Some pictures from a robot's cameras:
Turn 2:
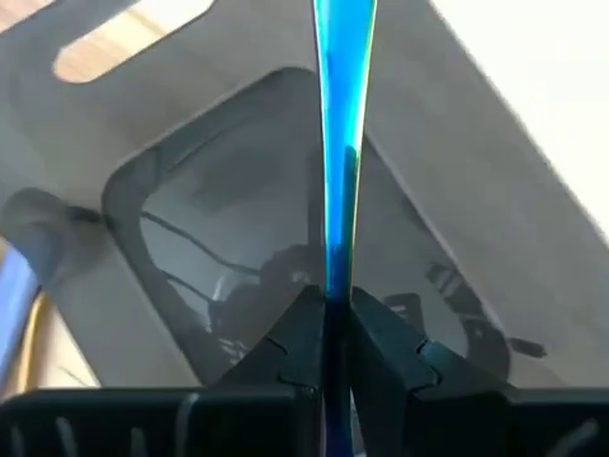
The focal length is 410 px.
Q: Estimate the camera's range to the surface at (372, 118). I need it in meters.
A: ~0.196 meters
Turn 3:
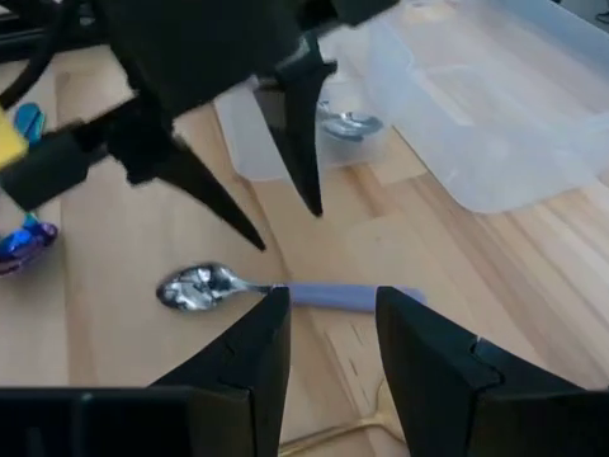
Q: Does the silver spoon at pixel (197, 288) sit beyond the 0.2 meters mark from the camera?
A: yes
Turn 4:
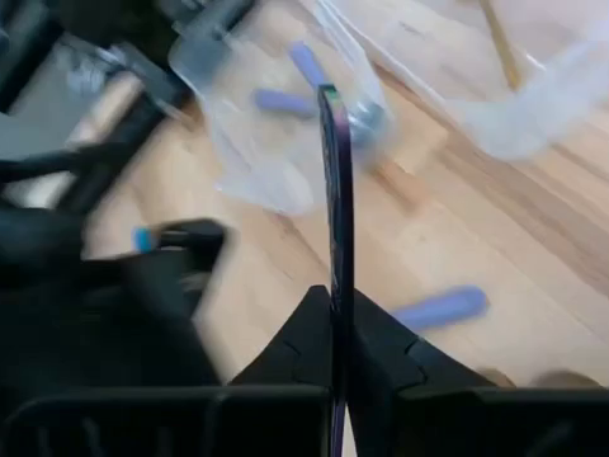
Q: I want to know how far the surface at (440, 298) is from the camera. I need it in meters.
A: ~0.266 meters
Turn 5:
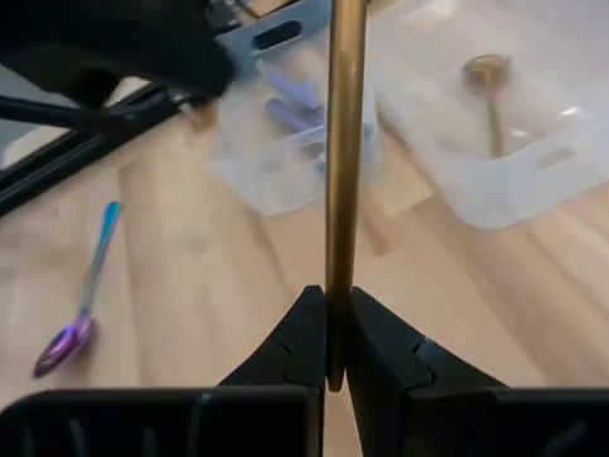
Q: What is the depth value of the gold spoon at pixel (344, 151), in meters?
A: ~0.086 meters
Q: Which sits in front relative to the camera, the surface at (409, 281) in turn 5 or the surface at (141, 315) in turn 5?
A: the surface at (409, 281) in turn 5
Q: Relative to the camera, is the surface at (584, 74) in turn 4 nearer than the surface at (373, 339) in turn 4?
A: no
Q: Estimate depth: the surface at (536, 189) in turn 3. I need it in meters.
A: ~0.298 meters
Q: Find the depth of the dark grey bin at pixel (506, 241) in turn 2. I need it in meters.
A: ~0.189 meters
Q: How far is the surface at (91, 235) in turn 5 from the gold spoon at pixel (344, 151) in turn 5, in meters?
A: ~0.435 meters
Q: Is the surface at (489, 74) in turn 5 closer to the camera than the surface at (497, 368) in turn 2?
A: no
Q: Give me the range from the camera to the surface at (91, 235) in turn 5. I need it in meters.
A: ~0.447 meters
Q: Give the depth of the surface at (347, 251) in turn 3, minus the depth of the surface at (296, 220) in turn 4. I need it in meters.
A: -0.074 meters
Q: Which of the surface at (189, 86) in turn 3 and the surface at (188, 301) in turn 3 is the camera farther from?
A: the surface at (188, 301) in turn 3
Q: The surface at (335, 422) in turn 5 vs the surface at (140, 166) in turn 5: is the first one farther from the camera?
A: no
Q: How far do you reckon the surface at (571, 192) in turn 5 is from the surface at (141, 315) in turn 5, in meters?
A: ~0.354 meters
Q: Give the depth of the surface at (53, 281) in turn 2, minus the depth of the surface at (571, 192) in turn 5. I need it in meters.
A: -0.104 meters
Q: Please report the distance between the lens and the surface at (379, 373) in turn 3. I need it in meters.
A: ~0.230 meters
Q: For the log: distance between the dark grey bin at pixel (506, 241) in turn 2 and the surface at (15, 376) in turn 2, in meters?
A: ~0.230 meters
